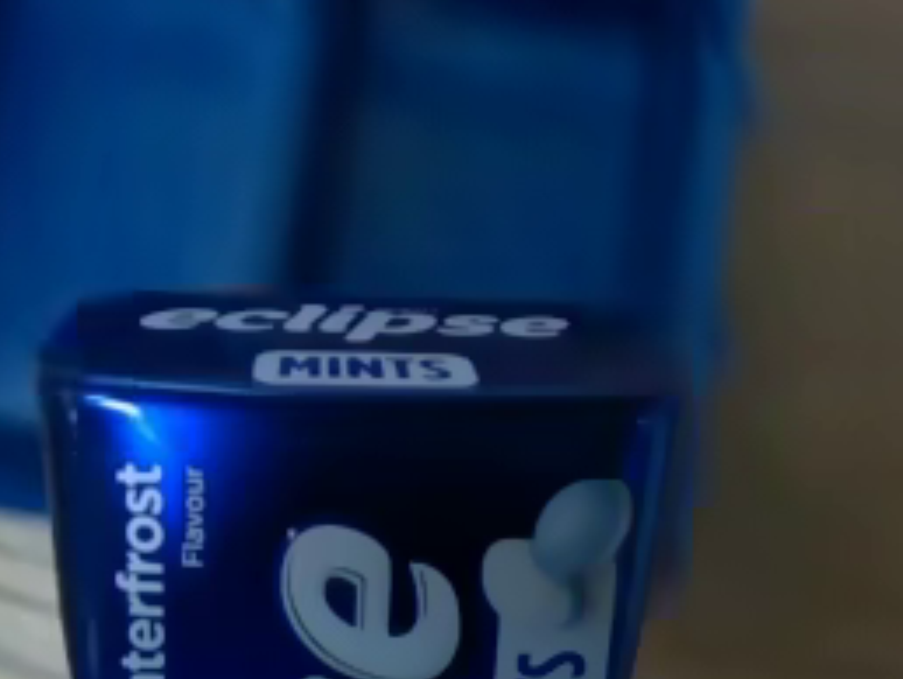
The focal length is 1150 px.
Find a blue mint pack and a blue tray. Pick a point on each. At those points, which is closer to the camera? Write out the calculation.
Blue mint pack: at (362, 481), depth ≈ 6.6 cm
Blue tray: at (134, 43), depth ≈ 32.8 cm
Depths: 6.6 < 32.8
Answer: blue mint pack
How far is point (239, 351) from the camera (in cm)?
7.0
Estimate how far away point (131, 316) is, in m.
0.074
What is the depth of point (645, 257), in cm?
27.7
